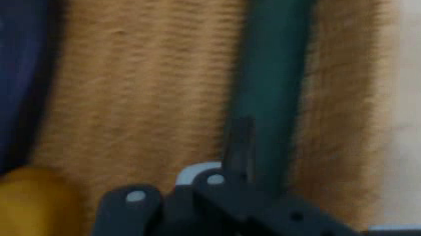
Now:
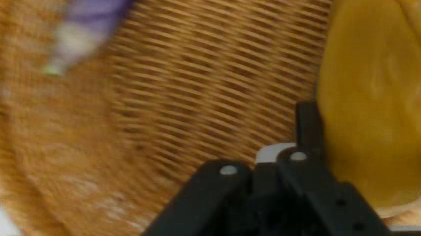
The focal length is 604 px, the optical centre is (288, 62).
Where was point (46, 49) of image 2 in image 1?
out of view
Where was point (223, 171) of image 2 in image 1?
on the gripper
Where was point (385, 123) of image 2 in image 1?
out of view
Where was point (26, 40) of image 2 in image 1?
out of view
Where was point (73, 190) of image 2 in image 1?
out of view
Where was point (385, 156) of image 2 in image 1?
out of view
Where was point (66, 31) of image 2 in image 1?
out of view
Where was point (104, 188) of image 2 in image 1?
out of view
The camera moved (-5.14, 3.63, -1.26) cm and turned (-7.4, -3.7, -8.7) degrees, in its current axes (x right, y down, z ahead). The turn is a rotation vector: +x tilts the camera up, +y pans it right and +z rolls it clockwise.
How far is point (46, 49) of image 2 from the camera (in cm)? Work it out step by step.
In image 1: out of view, so can't triangulate
Depth ≈ 34.5 cm
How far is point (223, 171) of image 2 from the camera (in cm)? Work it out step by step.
In image 1: it moves with the camera, so can't triangulate
Depth ≈ 14.2 cm
